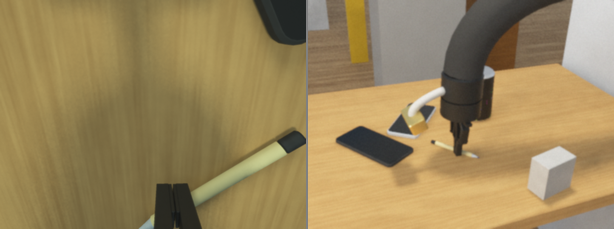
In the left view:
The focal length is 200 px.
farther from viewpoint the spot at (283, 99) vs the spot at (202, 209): The spot at (202, 209)
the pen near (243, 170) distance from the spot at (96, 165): 3.0 inches
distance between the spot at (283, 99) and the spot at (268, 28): 1.4 inches
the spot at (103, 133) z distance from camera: 4.0 inches
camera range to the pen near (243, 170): 4.1 inches
